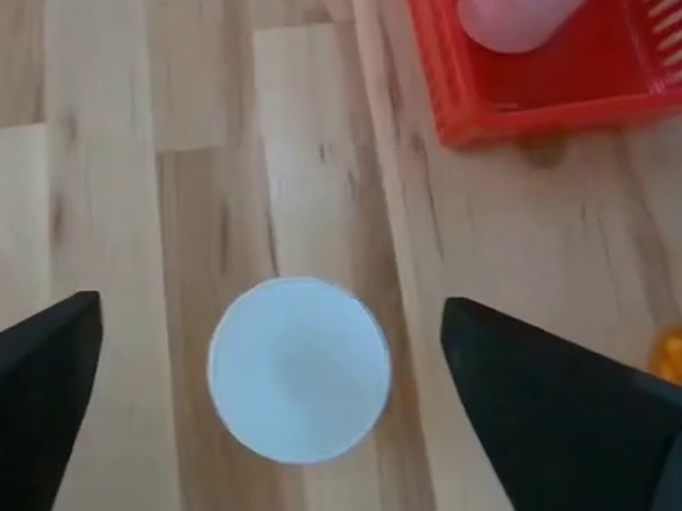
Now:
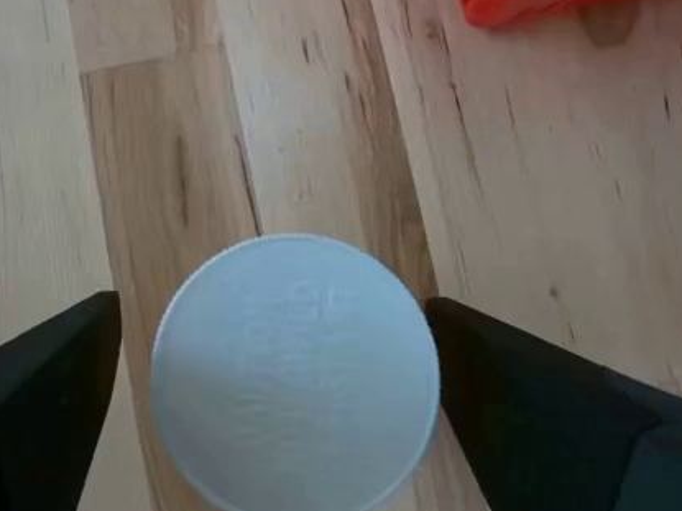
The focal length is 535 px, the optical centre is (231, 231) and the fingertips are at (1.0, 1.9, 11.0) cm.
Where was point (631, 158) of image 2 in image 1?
[556, 249]
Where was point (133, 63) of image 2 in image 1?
[195, 149]
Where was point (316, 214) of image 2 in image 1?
[320, 268]
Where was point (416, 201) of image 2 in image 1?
[395, 264]
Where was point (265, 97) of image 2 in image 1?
[289, 183]
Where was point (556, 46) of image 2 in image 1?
[504, 165]
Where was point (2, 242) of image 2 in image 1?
[86, 271]
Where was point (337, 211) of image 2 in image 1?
[336, 267]
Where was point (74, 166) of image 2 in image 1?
[145, 220]
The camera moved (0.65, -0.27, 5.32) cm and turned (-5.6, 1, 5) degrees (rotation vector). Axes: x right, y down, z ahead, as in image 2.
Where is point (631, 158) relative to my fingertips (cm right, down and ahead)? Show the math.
In image 1: (556, 249)
Lens distortion: small
With the camera's turn undone = (556, 249) rotated by (5.6, -1, -5) degrees = (543, 169)
Disparity in x = 543 − 631 = -88 px
Pixels from centre = 543 − 231 = 312 px
Depth = (focal length × move right − pixels from centre × move ahead) ÷ disparity = (535 × 0.65 − 312 × 5.32) ÷ (-88) = (347.75 − 1659.84) ÷ (-88) = -1312.09 ÷ (-88) = 14.9 cm
Right of the camera ≈ 11.3 cm
Down from the camera ≈ -2.1 cm
Offset = (right, down, depth) − fingertips = (11.3, -2.1, 14.9) − (1.0, 1.9, 11.0) = (10.3, -4.0, 3.9) cm
Would closing now pinch that exact spot? no
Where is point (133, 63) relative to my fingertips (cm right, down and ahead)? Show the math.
In image 1: (195, 149)
Lens distortion: small
With the camera's turn undone = (195, 149) rotated by (5.6, -1, -5) degrees = (175, 98)
Disparity in x = 175 − 133 = 42 px
Pixels from centre = 175 − 231 = -56 px
Depth = (focal length × move right − pixels from centre × move ahead) ÷ disparity = (535 × 0.65 − (-56) × 5.32) ÷ 42 = (347.75 − (-297.92)) ÷ 42 = 645.67 ÷ 42 = 15.4 cm
Right of the camera = (x − centre x) × depth ÷ focal length = (133 − 231) × 15.4 ÷ 535 = -2.8 cm
Down from the camera = (y − centre y) × depth ÷ focal length = (63 − 231) × 15.4 ÷ 535 = -4.8 cm
Offset = (right, down, depth) − fingertips = (-2.8, -4.8, 15.4) − (1.0, 1.9, 11.0) = (-3.8, -6.7, 4.4) cm
Would closing now pinch that exact spot? no
